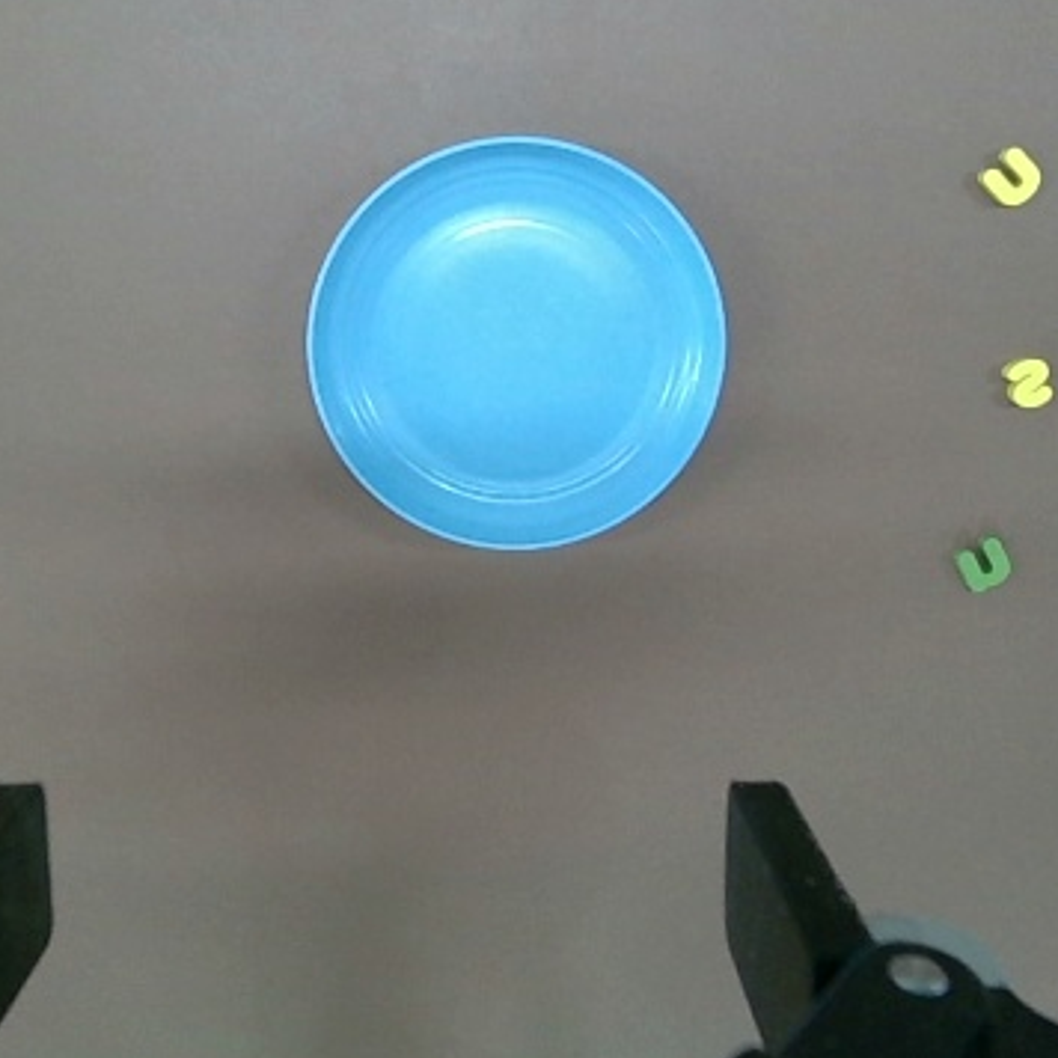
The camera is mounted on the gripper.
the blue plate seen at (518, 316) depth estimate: 563 millimeters
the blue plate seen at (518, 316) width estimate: 196 millimeters
